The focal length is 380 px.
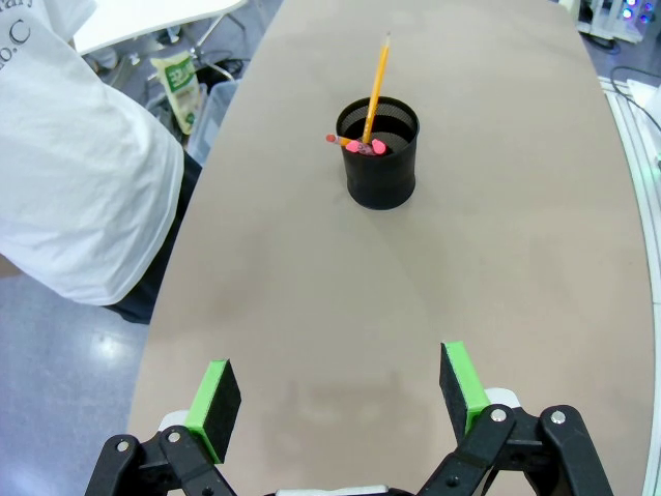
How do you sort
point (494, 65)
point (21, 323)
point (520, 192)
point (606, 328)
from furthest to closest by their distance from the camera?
point (21, 323), point (494, 65), point (520, 192), point (606, 328)

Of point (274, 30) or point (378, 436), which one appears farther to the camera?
point (274, 30)

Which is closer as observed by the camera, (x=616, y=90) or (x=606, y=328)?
(x=606, y=328)

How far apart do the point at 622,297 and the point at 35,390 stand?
2255 mm

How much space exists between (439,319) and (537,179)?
8.67 inches

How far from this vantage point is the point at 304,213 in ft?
1.461

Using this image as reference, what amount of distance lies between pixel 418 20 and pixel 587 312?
54.9 centimetres

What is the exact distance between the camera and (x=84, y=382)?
1.394 m

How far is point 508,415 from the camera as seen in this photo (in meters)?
0.091

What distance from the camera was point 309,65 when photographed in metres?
0.559

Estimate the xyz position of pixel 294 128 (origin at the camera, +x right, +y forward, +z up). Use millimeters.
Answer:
(-50, 503, 165)

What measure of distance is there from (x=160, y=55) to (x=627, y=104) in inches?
106.37

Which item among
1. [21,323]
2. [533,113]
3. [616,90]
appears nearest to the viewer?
[533,113]

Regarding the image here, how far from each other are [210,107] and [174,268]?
1.539 meters

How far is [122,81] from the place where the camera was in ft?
7.485

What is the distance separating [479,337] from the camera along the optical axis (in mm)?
355

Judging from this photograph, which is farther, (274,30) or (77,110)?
(274,30)

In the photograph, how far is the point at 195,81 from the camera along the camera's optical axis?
159.7 cm

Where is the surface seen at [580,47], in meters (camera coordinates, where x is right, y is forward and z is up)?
(0.456, 0.509, 0.372)

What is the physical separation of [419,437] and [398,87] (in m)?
0.455

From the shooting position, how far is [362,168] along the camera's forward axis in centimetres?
36.4

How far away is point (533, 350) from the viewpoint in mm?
338

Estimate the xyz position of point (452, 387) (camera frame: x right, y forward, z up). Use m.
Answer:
(0.043, 0.121, -0.049)
